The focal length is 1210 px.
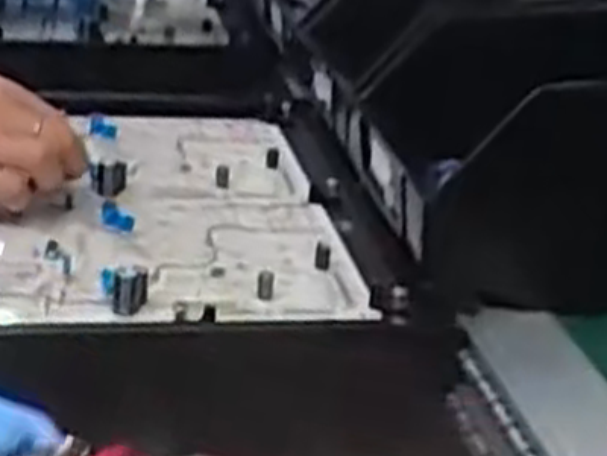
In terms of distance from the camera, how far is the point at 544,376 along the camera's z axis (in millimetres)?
537

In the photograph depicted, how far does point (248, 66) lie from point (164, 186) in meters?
0.253

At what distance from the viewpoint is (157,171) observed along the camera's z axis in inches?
29.35

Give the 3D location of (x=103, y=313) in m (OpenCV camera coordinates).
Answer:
(-0.093, 0.040, 0.561)

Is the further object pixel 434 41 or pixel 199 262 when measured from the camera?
pixel 434 41

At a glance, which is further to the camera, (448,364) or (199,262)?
(199,262)

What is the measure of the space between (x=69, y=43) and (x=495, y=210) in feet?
1.367

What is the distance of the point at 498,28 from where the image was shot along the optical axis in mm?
672

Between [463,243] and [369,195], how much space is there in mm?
66

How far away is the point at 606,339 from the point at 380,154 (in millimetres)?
156

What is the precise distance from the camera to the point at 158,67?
3.144 feet

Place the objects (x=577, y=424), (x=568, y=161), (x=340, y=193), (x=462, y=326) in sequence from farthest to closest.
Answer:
(x=340, y=193) → (x=568, y=161) → (x=462, y=326) → (x=577, y=424)

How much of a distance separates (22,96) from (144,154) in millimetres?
142

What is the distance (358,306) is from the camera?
24.19 inches

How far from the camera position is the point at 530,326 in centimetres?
57.0

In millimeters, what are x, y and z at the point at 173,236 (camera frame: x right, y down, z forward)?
(-72, 5, 670)

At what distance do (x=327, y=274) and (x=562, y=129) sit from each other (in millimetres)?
140

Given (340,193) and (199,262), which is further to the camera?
(340,193)

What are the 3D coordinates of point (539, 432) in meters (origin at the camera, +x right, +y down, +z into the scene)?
(0.100, 0.086, 0.522)

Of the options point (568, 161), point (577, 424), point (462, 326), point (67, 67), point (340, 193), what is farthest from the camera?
point (67, 67)

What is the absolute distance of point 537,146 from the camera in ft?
2.040

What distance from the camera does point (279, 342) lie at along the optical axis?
552mm

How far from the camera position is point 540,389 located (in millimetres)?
531
